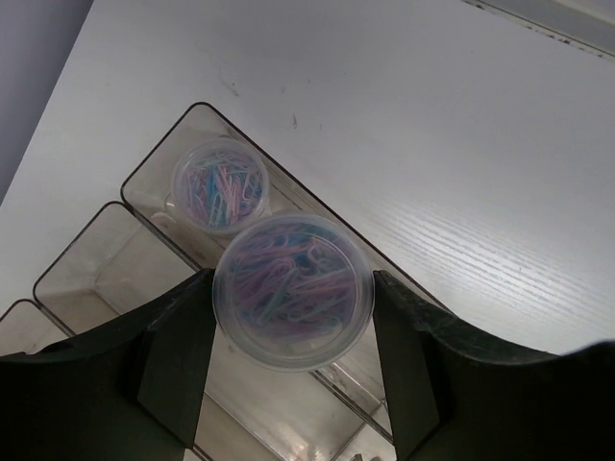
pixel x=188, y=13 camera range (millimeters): 285
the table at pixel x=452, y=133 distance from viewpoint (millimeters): 278
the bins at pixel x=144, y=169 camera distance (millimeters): 227
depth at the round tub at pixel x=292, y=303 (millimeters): 136
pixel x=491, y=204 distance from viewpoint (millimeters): 276
